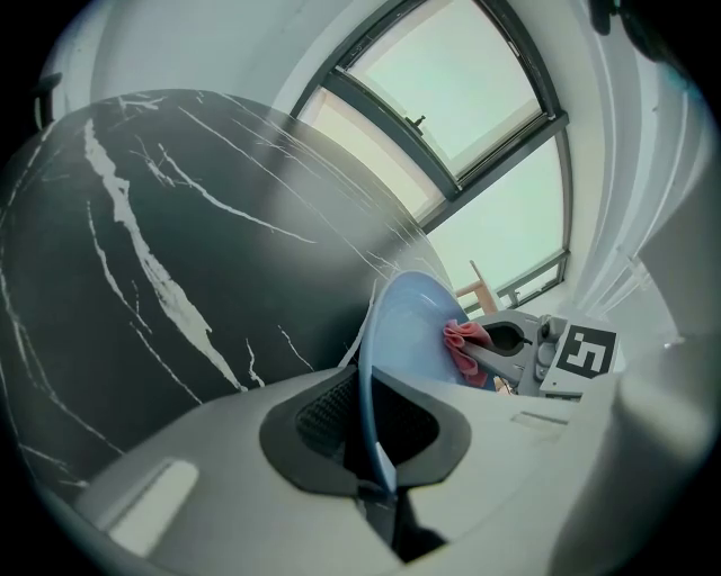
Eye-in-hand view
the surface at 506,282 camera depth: 1695 mm
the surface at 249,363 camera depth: 76 mm
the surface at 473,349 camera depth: 182 mm
